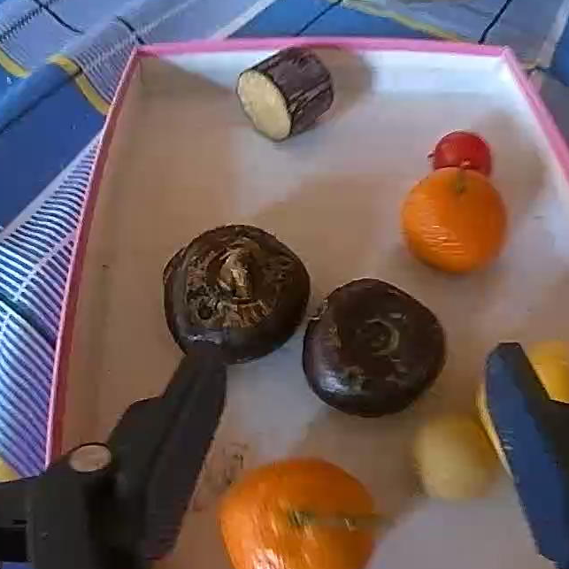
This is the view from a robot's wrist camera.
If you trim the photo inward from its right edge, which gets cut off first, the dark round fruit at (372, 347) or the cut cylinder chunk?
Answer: the dark round fruit
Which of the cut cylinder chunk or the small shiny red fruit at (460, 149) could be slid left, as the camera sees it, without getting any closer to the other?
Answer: the cut cylinder chunk
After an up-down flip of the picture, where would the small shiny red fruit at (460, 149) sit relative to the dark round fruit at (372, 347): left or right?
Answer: right
